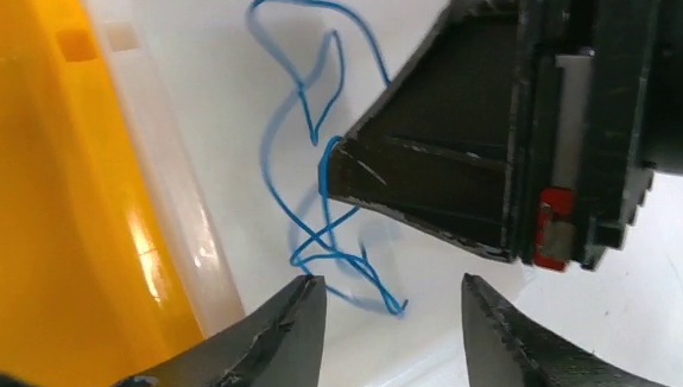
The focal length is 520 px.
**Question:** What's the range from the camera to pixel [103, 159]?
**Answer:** Pixel [103, 159] sits about 0.129 meters away.

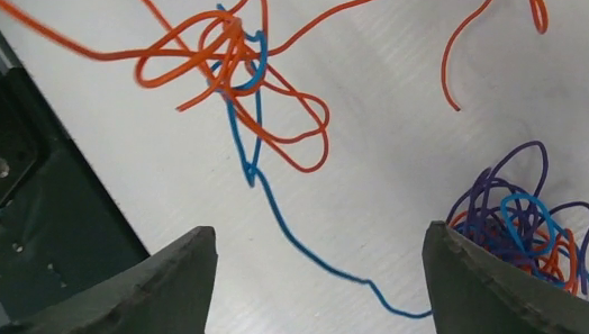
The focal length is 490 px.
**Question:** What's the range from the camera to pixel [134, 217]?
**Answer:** Pixel [134, 217] sits about 0.308 meters away.

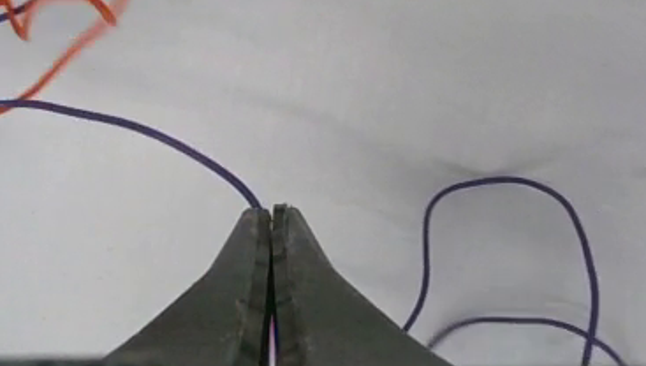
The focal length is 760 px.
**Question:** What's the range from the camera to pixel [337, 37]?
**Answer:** Pixel [337, 37] sits about 0.253 meters away.

